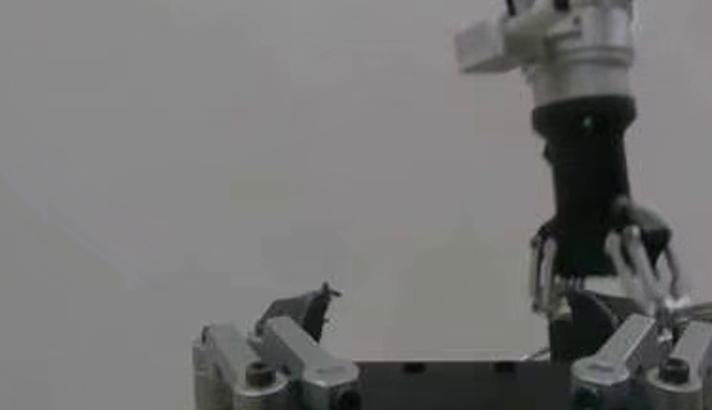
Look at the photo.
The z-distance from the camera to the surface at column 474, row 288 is 27.7 inches.
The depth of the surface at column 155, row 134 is 26.0 inches.
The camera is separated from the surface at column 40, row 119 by 25.5 inches.
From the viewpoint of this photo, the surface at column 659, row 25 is 28.5 inches away.
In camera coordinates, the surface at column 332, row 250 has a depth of 27.0 inches.
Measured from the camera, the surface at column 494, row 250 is 27.8 inches away.
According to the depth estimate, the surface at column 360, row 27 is 26.7 inches from the camera.
